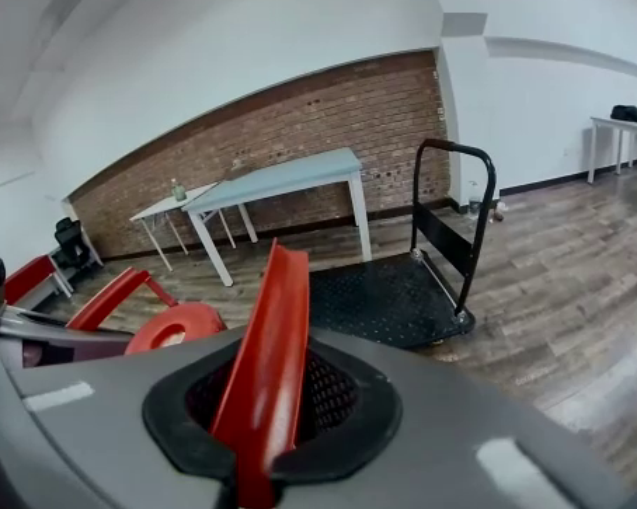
farthest of the point at (253,218) and the point at (313,320): the point at (253,218)
farthest of the point at (329,199) and the point at (309,139): the point at (329,199)
farthest of the point at (444,182) and the point at (310,49): the point at (444,182)
